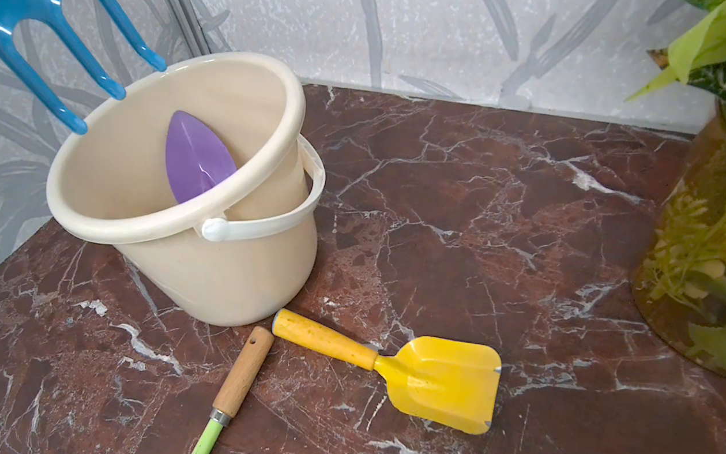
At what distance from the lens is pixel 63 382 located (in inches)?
14.86

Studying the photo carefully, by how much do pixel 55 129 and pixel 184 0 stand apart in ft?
1.060

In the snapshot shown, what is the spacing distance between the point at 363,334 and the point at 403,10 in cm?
43.5

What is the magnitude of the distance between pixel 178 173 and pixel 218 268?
0.154 m

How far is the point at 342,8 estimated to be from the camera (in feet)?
2.032

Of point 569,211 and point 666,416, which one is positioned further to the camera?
point 569,211

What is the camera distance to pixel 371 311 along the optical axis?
1.276 ft

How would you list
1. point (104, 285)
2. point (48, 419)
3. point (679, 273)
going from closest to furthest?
point (679, 273) < point (48, 419) < point (104, 285)

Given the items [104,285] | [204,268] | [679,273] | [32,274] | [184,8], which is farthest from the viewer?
[184,8]

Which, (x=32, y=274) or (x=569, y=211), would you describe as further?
(x=32, y=274)

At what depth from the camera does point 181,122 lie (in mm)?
396

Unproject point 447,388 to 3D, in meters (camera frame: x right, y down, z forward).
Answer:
(0.066, 0.122, 0.312)

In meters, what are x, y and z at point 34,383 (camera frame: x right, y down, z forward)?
(-0.363, 0.161, 0.381)

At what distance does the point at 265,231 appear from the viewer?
27.8 cm

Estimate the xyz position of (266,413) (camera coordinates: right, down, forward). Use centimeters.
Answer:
(-8.9, 15.8, 33.5)

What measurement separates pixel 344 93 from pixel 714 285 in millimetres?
506

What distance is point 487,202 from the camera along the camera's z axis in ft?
1.505

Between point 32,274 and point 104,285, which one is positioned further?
point 32,274

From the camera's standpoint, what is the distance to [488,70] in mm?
581

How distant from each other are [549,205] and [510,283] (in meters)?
0.107

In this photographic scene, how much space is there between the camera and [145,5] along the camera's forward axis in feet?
2.284

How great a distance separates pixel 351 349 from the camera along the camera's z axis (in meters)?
0.345

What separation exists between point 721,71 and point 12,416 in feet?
2.097
